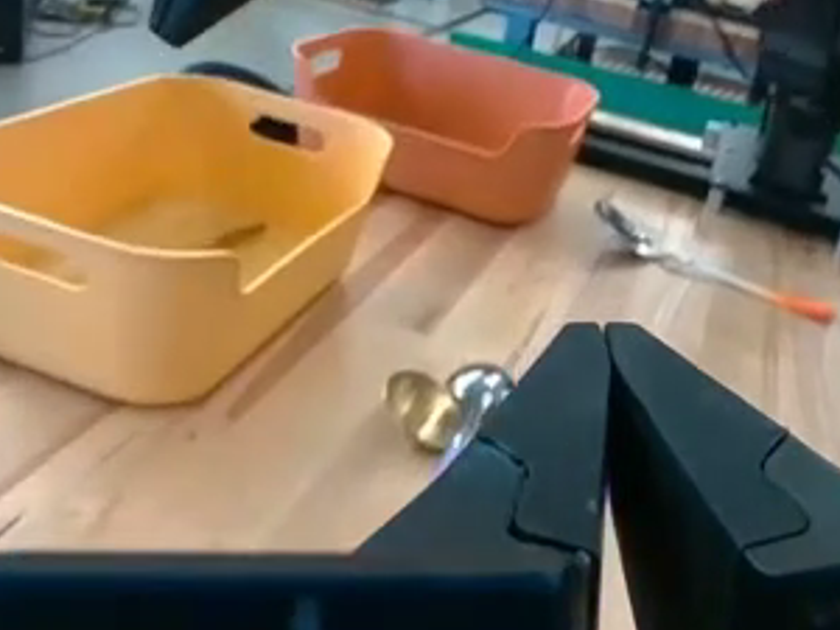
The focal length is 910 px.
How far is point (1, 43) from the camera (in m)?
3.386
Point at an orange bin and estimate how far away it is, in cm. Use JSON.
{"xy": [483, 116], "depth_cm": 71.6}
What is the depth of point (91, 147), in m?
0.461
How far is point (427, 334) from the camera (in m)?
0.470
